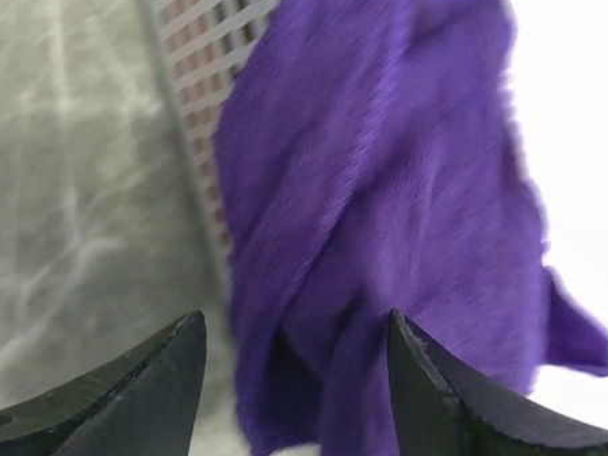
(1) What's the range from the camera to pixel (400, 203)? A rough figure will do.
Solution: approx. 14 cm
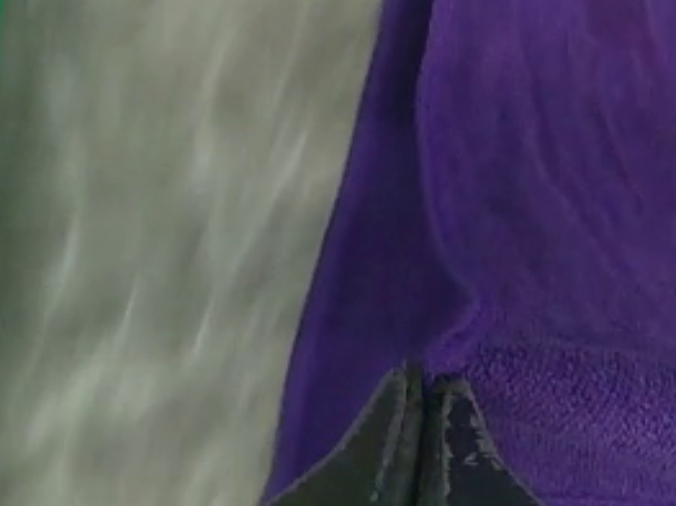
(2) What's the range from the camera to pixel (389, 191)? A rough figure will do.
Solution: approx. 26 cm
